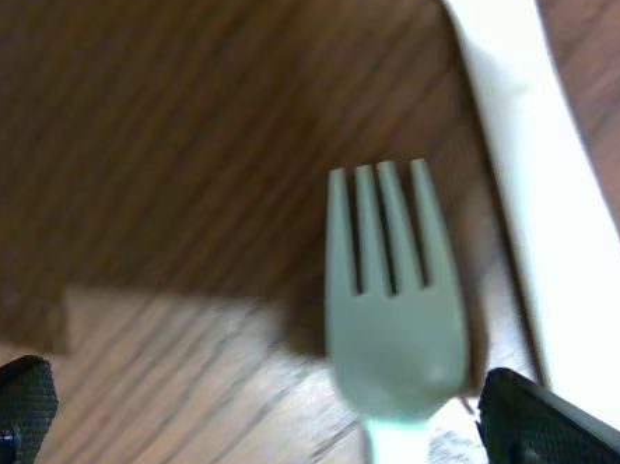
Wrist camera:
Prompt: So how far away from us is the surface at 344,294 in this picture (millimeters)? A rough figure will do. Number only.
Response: 87

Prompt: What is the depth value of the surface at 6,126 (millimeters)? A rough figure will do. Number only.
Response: 86

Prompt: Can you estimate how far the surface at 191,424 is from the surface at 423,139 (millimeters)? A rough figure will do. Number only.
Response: 82

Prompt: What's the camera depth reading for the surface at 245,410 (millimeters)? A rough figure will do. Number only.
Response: 104

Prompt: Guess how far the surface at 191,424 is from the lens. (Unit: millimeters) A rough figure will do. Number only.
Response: 105

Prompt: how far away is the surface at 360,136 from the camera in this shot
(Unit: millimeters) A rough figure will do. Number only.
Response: 88

